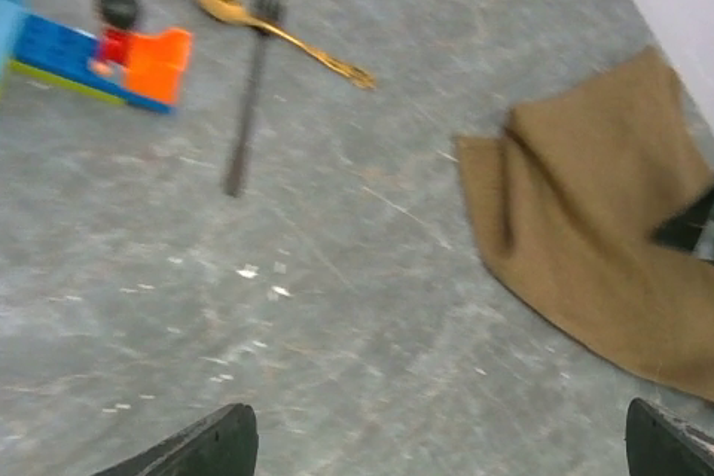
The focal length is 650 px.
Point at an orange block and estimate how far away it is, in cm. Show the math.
Location: (158, 51)
Endpoints: (150, 97), (164, 32)
Size in the image = √((164 − 150)² + (97 − 32)²) = 66 px
Physical size ≈ 4.2 cm
Distance from the camera = focal length × physical size / size in the image = 650 × 4.2 / 66 = 41.4 cm
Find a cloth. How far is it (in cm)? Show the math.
Location: (591, 170)
Endpoints: (545, 100), (694, 395)
Size in the image = √((694 − 545)² + (395 − 100)²) = 330 px
Physical size ≈ 30.4 cm
Distance from the camera = focal length × physical size / size in the image = 650 × 30.4 / 330 = 59.9 cm
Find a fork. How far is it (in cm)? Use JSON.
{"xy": [267, 9], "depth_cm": 51.9}
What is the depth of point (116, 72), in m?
0.408
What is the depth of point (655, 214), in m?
0.628
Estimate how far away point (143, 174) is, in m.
0.425
